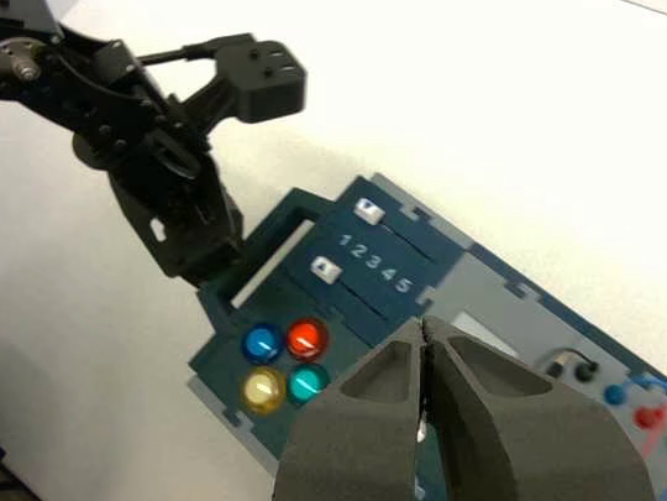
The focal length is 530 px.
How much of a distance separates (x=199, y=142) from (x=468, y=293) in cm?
20.2

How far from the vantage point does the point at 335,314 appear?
386 millimetres

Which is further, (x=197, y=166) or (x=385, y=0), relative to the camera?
(x=385, y=0)

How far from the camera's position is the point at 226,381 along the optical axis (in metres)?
0.395

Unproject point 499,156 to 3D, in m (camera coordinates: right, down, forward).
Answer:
(0.162, -0.091, 0.496)

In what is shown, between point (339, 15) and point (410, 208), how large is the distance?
32.3 cm

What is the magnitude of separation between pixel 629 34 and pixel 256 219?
42.9 centimetres

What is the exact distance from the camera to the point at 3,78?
240 mm

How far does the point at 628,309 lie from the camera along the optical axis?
0.419 metres

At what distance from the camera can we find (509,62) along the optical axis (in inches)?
20.86

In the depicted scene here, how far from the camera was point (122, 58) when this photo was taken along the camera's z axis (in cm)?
28.5

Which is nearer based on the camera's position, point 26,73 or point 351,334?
point 26,73

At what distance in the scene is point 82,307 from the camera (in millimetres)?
555

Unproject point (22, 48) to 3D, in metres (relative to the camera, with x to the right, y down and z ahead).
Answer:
(-0.133, -0.087, 0.240)

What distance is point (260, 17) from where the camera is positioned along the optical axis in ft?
2.075

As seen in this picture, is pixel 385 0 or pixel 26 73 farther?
pixel 385 0

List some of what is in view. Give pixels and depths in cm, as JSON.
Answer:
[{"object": "box", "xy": [390, 259], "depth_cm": 38.7}]

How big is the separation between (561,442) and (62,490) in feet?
1.754
